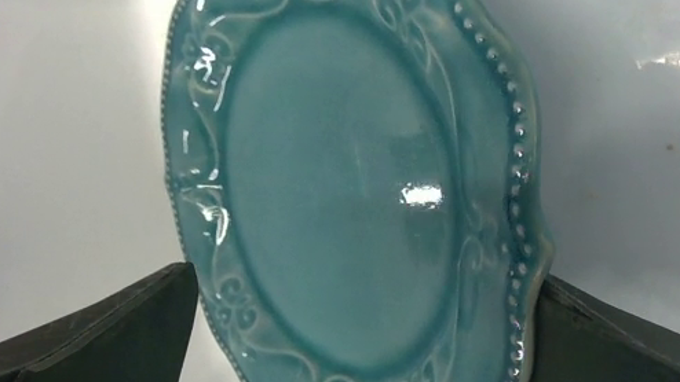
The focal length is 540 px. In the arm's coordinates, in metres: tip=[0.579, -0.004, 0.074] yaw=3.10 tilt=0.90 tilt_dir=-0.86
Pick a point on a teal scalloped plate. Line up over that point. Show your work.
Teal scalloped plate: pixel (350, 118)
Spot straight below the gripper: (419, 240)
Offset right in the image ≈ -0.029 m
Offset up in the image ≈ 0.037 m
Image right, in the arm's axes = (cos(yaw), sin(yaw)) = (cos(3.10), sin(3.10)) = (-0.999, 0.042)
Image up, in the arm's axes = (-sin(yaw), cos(yaw)) = (-0.042, -0.999)
Move = offset right × image right + offset up × image up = -0.029 × (-0.999, 0.042) + 0.037 × (-0.042, -0.999) = (0.027, -0.038) m
Goal = tip + move = (0.579, -0.004) + (0.027, -0.038) = (0.606, -0.042) m
Length of the move = √(0.027² + (-0.038)²) = 0.047 m
Lined up before moving (within 0.02 m)? 0.047 ≥ 0.02, so no
